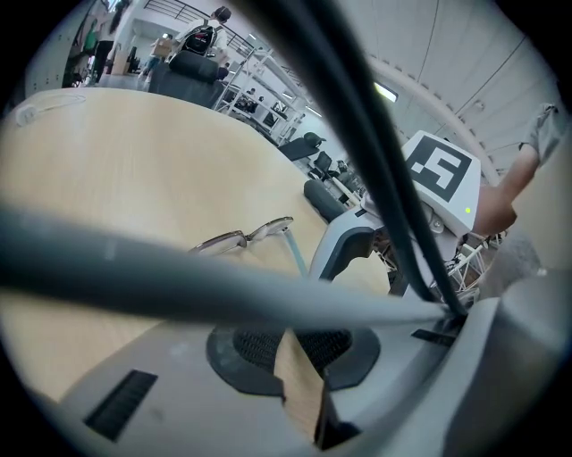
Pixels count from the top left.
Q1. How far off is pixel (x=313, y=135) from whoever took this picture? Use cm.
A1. 137 centimeters

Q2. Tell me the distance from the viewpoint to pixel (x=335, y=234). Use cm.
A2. 14 centimeters

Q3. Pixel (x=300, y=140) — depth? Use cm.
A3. 143 centimeters

